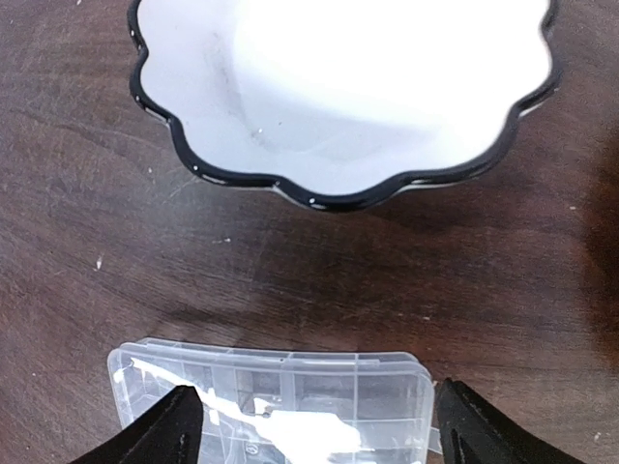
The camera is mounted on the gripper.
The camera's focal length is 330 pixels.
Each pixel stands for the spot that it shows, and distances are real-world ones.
| distance from pixel (142, 154) to pixel (327, 400) | 13.0 centimetres |
| pixel (162, 369) z-depth | 11.9 centimetres |
| more distant of pixel (179, 26) / pixel (142, 154) | pixel (142, 154) |
| depth reading for pixel (422, 303) | 11.5 centimetres |
| range to pixel (337, 301) | 12.0 centimetres |
